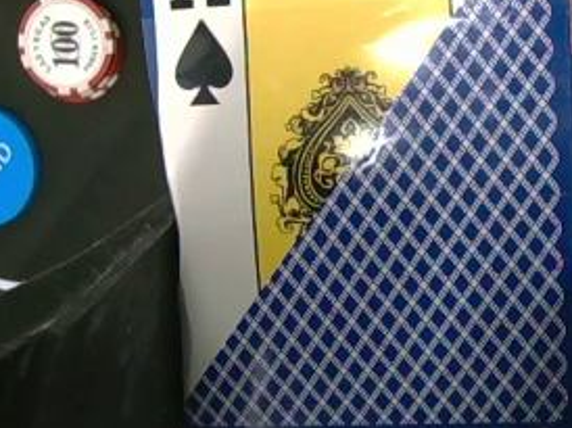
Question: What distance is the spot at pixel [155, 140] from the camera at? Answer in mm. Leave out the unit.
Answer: 337

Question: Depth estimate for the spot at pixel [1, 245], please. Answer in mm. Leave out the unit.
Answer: 369

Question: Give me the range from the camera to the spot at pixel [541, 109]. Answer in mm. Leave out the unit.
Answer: 108

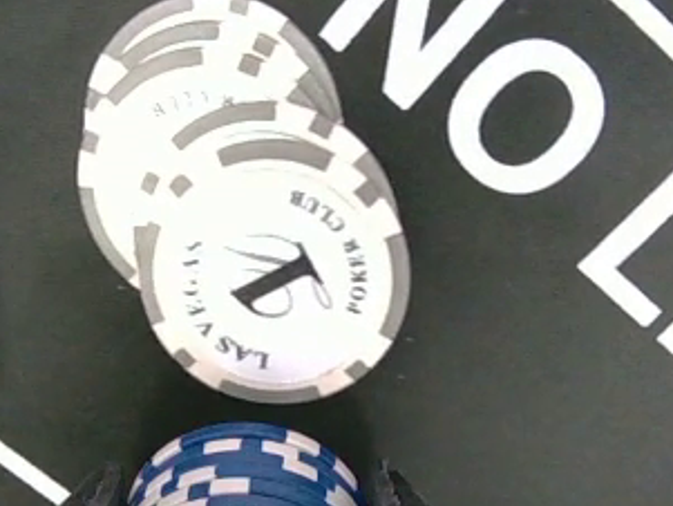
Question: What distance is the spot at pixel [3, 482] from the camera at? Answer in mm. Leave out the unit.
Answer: 159

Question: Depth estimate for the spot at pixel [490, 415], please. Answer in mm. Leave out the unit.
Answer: 151

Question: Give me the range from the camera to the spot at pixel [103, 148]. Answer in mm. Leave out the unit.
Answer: 132

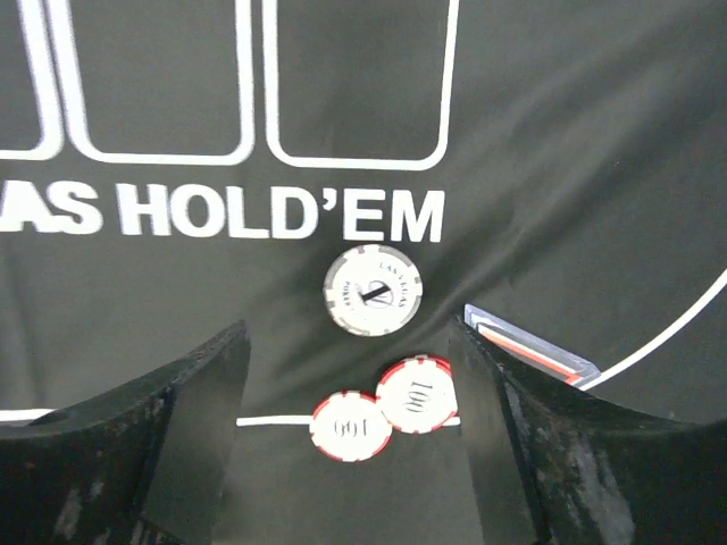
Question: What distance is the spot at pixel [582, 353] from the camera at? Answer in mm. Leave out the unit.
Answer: 212

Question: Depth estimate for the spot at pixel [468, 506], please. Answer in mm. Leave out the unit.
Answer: 241

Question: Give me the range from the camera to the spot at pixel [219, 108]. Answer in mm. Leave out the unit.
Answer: 177

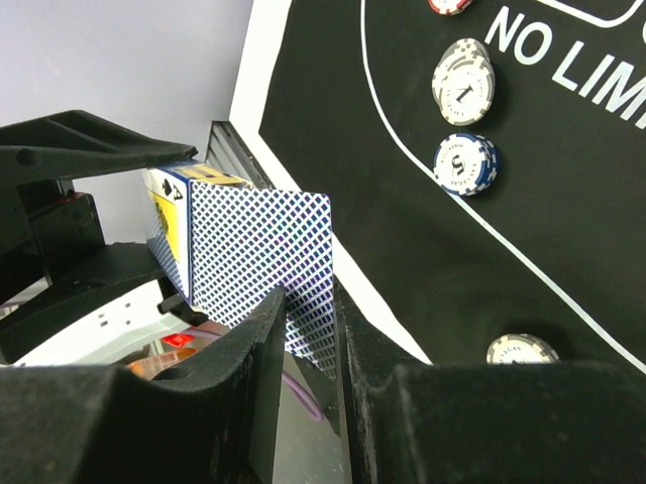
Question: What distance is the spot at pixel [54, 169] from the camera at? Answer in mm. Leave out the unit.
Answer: 204

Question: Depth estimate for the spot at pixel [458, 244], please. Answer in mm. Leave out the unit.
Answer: 292

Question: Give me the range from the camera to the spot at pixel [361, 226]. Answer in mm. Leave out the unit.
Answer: 379

